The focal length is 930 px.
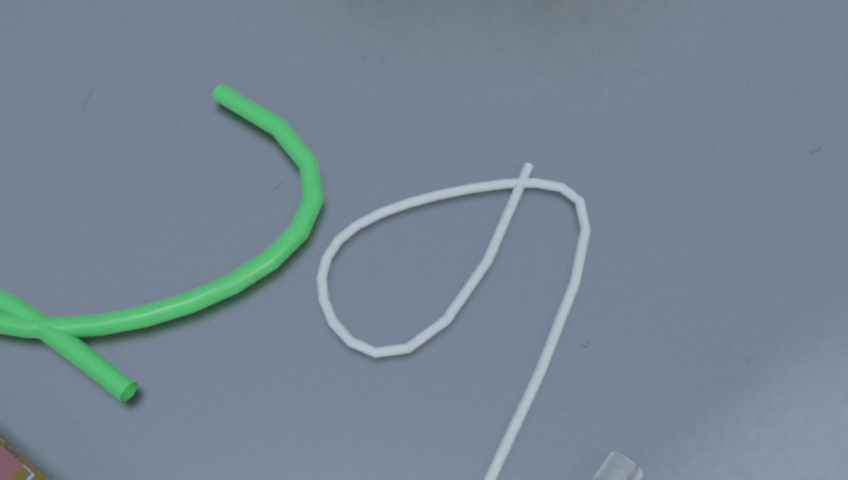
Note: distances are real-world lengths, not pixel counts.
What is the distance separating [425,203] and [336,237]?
32mm

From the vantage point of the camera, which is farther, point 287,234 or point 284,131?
point 284,131

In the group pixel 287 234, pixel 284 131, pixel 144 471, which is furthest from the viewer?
pixel 284 131

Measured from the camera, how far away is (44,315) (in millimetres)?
289

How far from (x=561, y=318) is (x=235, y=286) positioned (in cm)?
10.2

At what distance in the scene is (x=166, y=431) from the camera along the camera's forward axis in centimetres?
27.5

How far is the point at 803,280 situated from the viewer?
0.296 m

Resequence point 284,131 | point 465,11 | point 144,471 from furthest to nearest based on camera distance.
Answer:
point 465,11 → point 284,131 → point 144,471

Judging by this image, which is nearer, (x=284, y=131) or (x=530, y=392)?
(x=530, y=392)

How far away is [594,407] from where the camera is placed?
0.276m

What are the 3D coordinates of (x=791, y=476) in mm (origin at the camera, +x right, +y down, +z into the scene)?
(104, 67, 265)

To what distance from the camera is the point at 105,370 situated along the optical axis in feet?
0.911

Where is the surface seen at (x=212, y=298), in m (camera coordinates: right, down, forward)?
(-0.066, 0.018, 0.291)

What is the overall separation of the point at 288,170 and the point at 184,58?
0.215 ft

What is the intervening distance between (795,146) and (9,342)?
10.48 inches

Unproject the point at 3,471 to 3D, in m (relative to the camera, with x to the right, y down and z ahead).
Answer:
(-0.110, 0.060, 0.243)

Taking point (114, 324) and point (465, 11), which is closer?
point (114, 324)

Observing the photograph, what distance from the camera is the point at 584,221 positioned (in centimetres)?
30.4

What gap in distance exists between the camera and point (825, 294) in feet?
0.962

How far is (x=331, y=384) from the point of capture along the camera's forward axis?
281mm

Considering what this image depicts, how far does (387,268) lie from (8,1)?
0.190 meters

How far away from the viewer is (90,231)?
0.309 m
